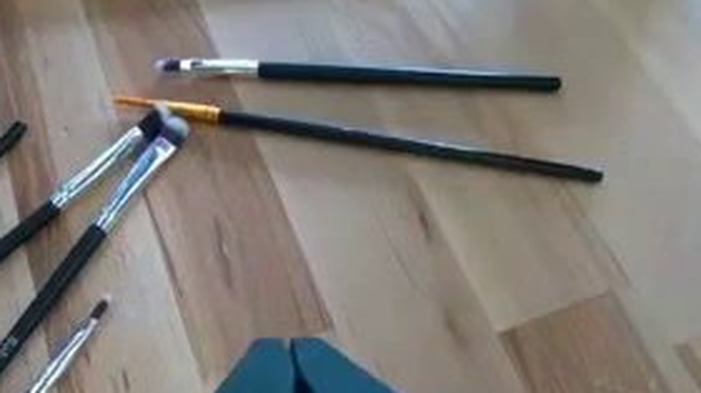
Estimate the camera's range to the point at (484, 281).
25.8 cm
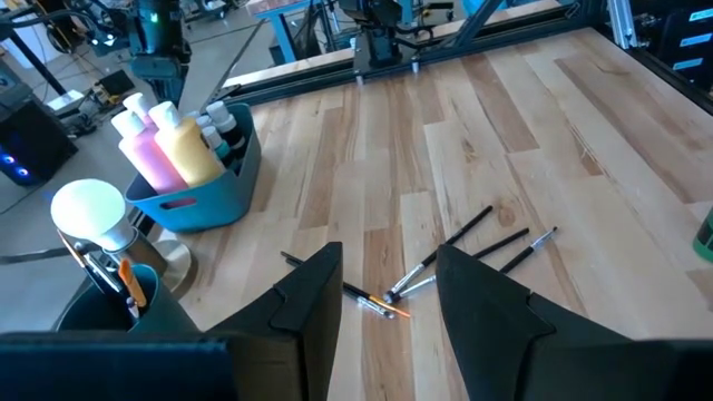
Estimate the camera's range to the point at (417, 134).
52.2 cm
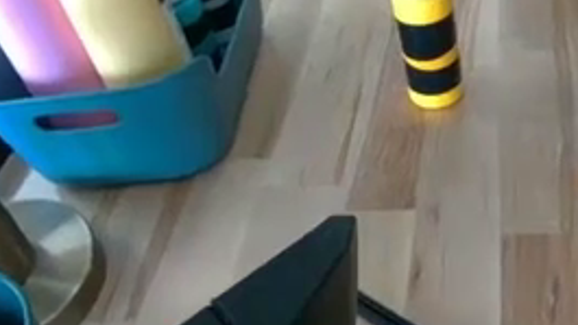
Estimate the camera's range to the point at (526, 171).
36.4 cm
